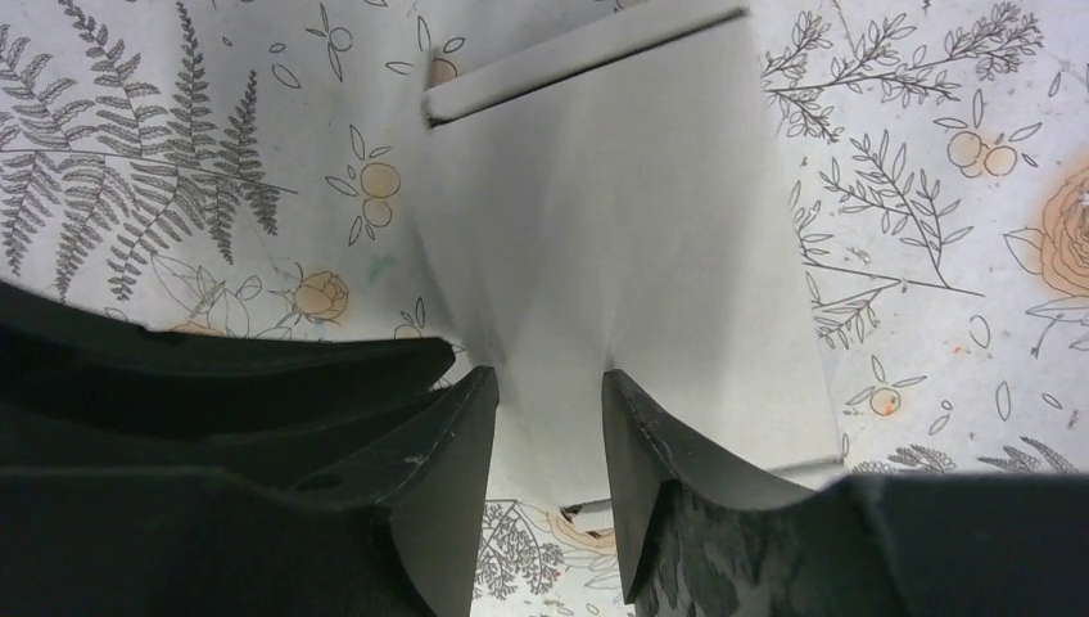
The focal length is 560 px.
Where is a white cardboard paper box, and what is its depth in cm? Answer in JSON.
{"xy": [602, 215], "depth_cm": 15.6}
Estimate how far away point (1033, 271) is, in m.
0.160
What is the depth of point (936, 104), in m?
0.152
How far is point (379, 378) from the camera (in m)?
0.151
